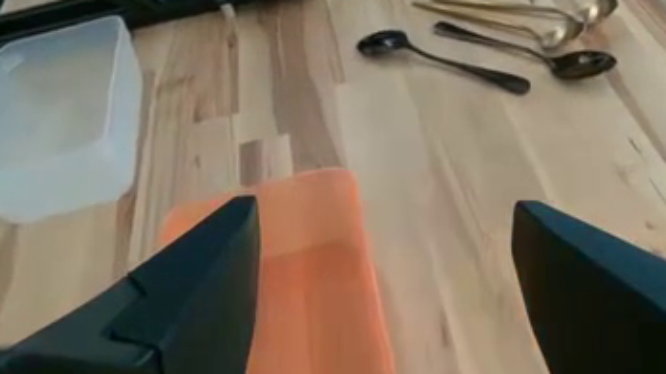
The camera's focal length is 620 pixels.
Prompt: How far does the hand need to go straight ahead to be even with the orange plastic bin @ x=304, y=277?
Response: 0.26 m.

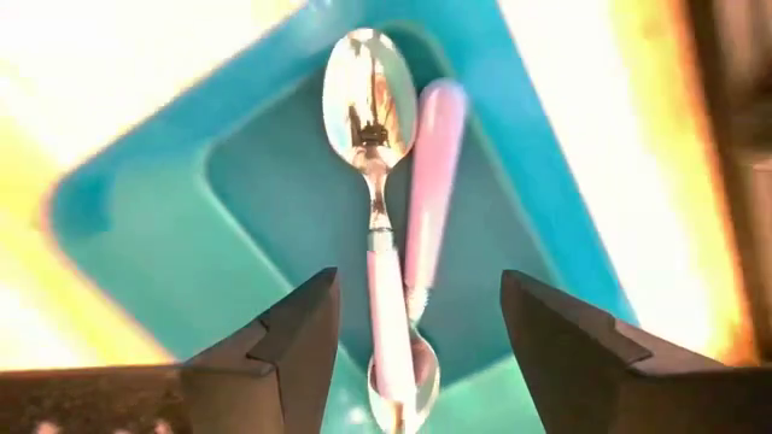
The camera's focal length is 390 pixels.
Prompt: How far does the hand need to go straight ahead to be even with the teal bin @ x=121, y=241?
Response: 0.06 m.

